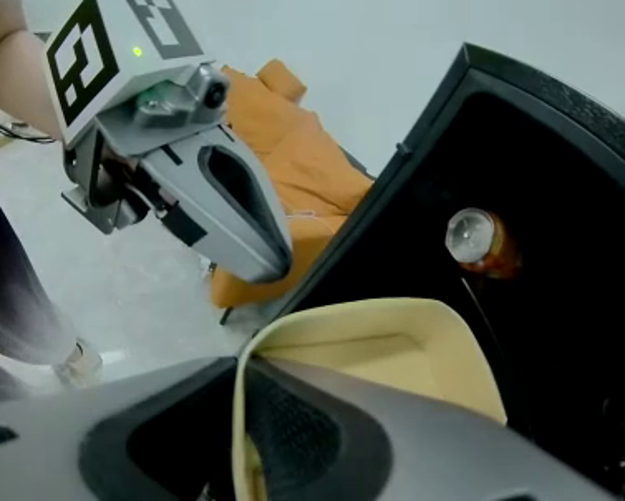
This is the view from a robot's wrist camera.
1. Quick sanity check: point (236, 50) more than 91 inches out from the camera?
no
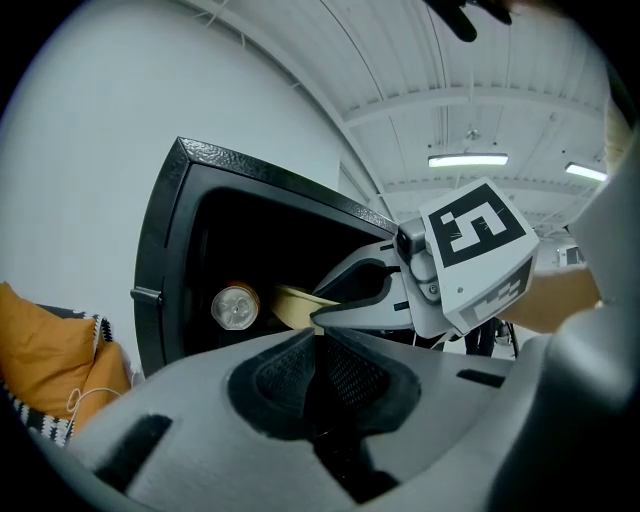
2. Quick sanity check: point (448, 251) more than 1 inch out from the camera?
yes
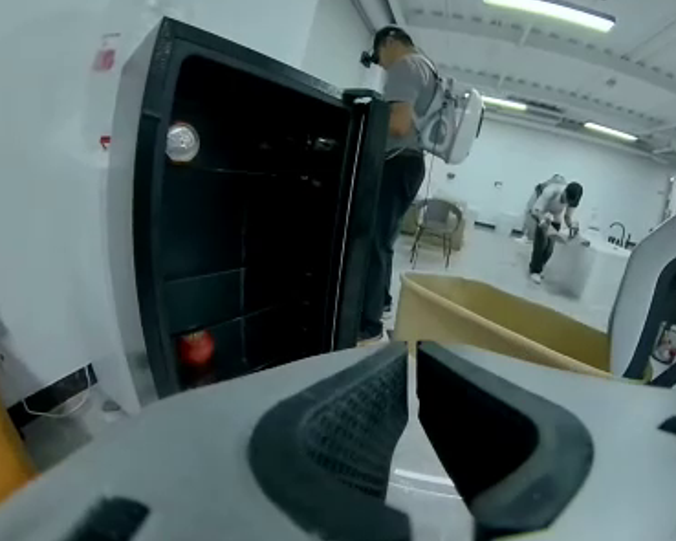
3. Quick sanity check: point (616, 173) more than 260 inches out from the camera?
no
